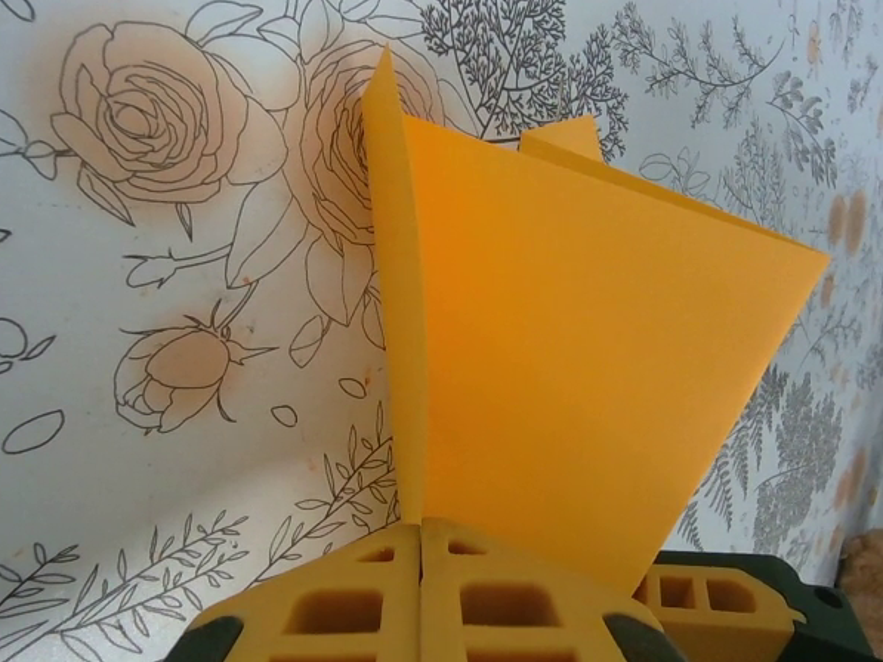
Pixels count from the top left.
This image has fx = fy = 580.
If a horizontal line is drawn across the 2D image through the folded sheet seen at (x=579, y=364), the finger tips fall below it.
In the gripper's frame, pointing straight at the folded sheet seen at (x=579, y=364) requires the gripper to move up.
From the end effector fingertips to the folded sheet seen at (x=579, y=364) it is 4.1 centimeters.
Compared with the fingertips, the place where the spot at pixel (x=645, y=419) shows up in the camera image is higher.
